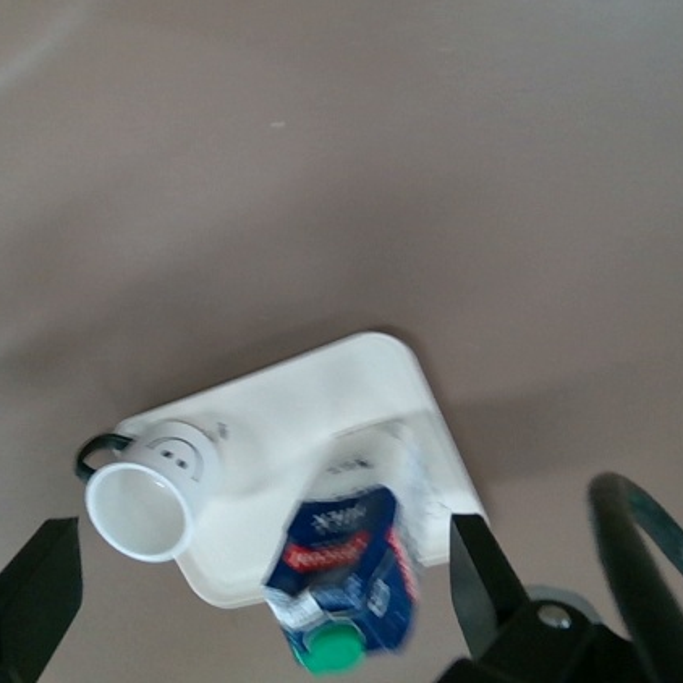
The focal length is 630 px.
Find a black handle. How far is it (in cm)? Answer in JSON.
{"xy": [102, 441], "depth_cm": 60.4}
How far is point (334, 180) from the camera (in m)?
0.49
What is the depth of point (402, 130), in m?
0.47
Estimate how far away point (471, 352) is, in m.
0.51
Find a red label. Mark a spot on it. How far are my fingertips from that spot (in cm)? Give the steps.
Where the fingertips would meet: at (265, 525), depth: about 16.4 cm
Red label: at (305, 560), depth: about 36.0 cm
Forward = object depth - fingertip depth = 36.0 - 16.4 = 19.6 cm
Right of the fingertips: about 1.0 cm
Down from the fingertips: about 9.2 cm
Straight-line distance = sqrt(forward^2 + right^2 + down^2) = sqrt(19.6^2 + 1.0^2 + 9.2^2) = 21.7 cm
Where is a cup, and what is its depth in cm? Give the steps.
Pixel: (146, 497)
Opposite edges: (88, 507), (217, 480)
Span in pixels = sqrt((217 - 88)^2 + (507 - 480)^2) = 132 px
Real span: about 11.1 cm
Distance from the camera = focal length * real span / span in pixels = 630 * 11.1 / 132 = 53.0 cm
